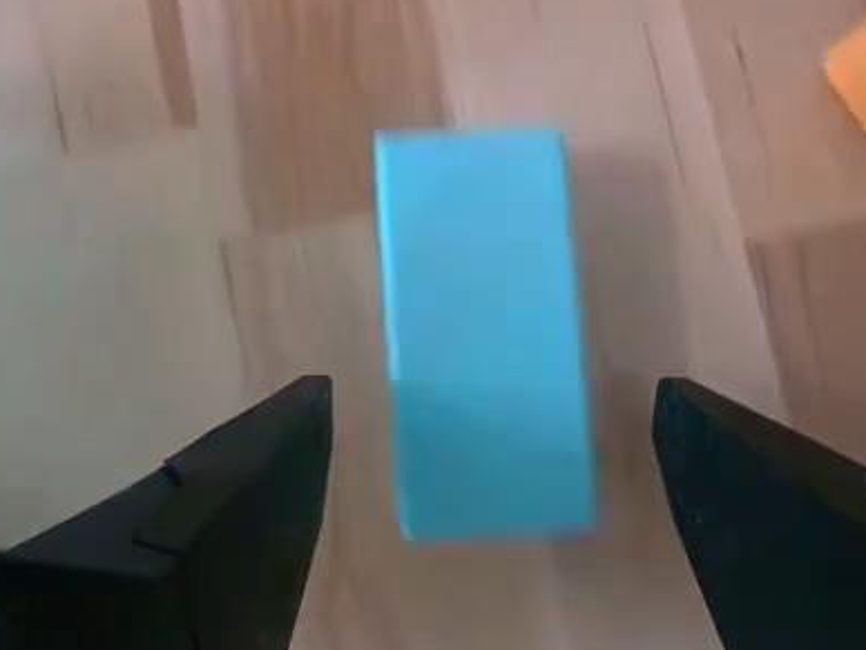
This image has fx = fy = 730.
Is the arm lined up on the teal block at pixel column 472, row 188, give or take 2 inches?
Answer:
yes
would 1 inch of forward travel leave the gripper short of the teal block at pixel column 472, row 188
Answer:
no
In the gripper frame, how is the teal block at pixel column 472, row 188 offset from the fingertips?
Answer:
0.2 inches to the left / 1.3 inches up / 0.5 inches forward
